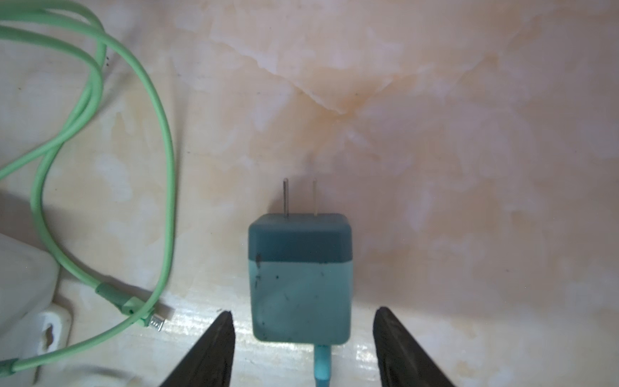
Give me the range from the camera to the point at <455, 303>. About 11.9cm.
Give me the range from the camera to the point at <81, 144>. About 12.2cm.
Give me the range from the camera to the point at <564, 226>. About 11.3cm.
Give me the range from the camera to the point at <519, 144>. About 11.1cm.
Give me the range from the camera to the point at <300, 126>. About 11.6cm.
Give me the range from the camera to the point at <415, 146>. About 11.4cm.
Is the camera more than 6cm away from the point at <549, 246>? True or false? true
What is the distance between the point at <415, 146> and the point at <519, 144>, measured point to point? It comes to 4.6cm.
